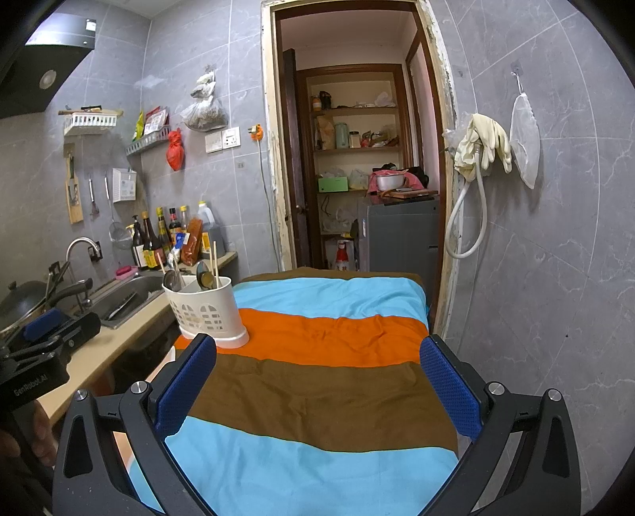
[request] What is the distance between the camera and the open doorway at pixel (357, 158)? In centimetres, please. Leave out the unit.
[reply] 205.5
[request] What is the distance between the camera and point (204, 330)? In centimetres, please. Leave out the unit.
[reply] 43.8
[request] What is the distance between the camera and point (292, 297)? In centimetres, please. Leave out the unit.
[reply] 59.1
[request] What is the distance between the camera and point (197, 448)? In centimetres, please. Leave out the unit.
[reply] 22.2
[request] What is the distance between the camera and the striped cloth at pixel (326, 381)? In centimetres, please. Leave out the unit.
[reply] 34.3
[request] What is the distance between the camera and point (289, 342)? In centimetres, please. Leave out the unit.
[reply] 44.9
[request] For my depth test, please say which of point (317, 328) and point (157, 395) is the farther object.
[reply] point (317, 328)
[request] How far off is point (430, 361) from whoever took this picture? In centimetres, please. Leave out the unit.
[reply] 9.9
